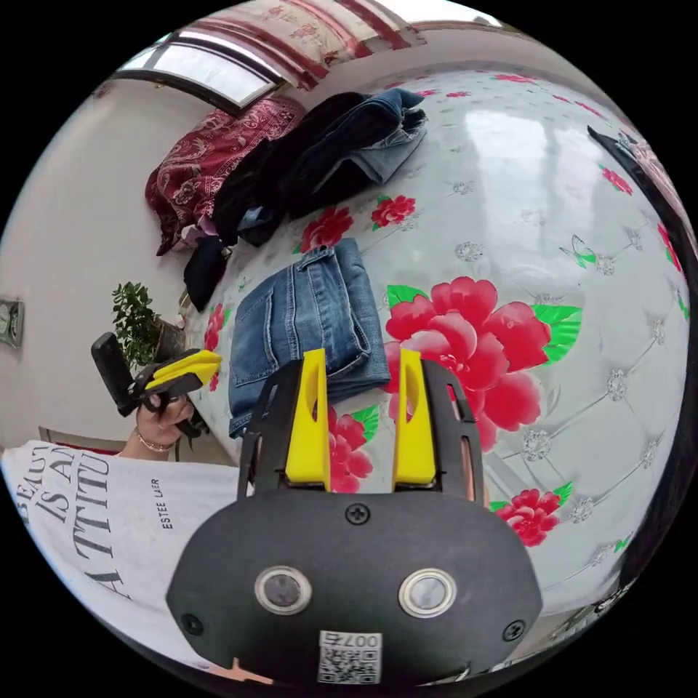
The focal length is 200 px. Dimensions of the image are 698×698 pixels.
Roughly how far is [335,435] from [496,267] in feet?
0.941

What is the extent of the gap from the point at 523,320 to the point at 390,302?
156 millimetres

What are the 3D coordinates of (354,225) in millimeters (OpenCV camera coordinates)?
(9, -231, 319)

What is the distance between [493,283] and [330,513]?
0.799ft

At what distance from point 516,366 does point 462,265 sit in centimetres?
12.8

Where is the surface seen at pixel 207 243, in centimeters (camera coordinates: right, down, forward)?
(-64.1, -50.7, 70.5)

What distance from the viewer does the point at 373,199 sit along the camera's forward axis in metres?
0.306

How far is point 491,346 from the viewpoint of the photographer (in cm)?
17.4

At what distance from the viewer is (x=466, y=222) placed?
206 millimetres

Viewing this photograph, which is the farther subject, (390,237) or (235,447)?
(235,447)

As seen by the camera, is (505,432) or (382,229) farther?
(382,229)

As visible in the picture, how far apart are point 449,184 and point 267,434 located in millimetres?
382

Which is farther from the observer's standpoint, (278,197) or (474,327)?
(278,197)

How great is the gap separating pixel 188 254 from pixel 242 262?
2.650ft

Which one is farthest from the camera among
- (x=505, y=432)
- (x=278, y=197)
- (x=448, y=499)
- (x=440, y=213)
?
(x=278, y=197)

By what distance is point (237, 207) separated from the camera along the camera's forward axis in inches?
16.89

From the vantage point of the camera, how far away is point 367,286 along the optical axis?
25.3cm

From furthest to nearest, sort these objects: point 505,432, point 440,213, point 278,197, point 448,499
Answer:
point 278,197, point 440,213, point 505,432, point 448,499

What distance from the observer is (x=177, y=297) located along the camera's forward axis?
983 millimetres

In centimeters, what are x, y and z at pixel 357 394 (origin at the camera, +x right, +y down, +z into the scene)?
(1.0, 4.8, 25.2)

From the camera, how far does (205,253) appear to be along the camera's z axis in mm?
686

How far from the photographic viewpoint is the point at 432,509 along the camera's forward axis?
4.3 cm

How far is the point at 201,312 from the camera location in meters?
0.763
